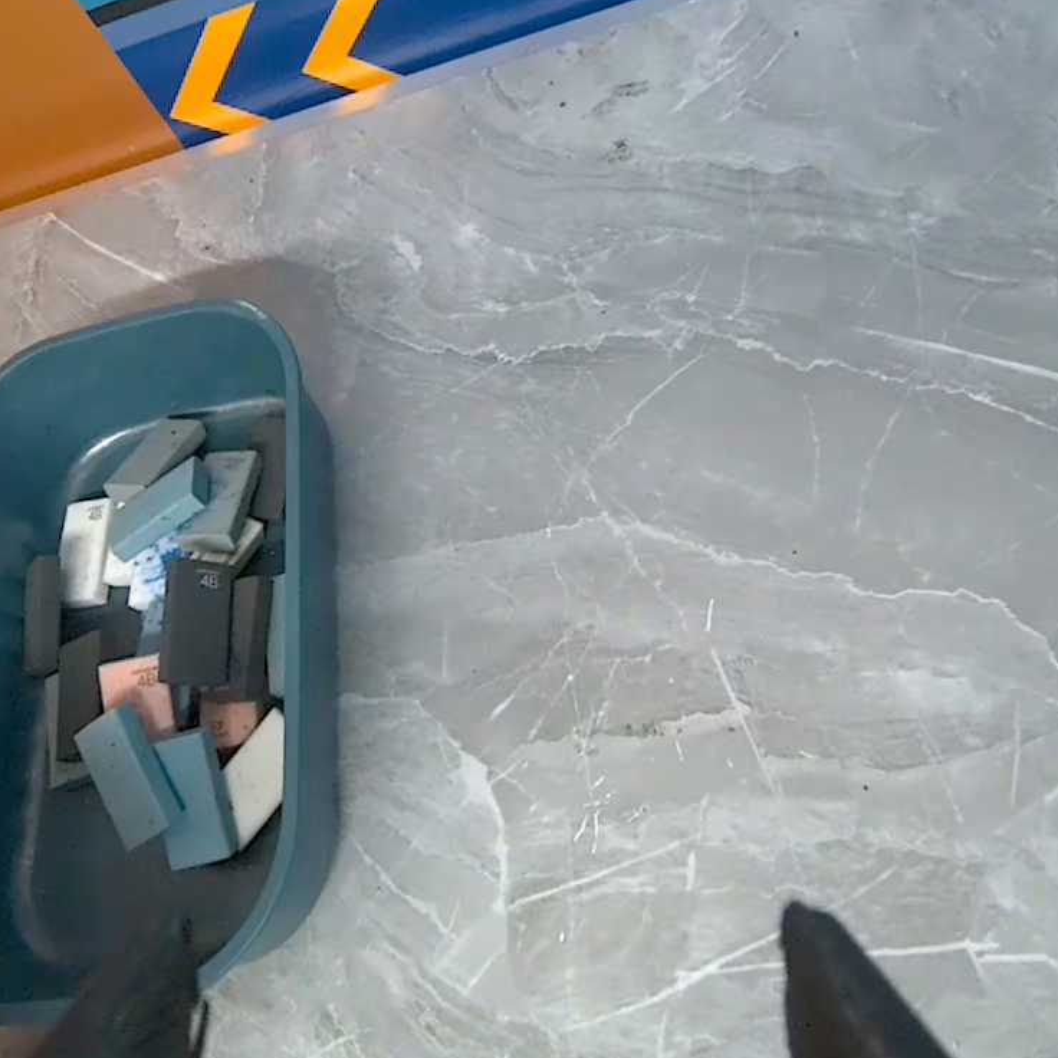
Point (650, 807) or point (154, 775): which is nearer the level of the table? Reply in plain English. Point (650, 807) is lower.
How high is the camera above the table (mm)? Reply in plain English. It's 369 millimeters up.
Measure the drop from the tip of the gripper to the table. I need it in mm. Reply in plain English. The drop is 265 millimeters.
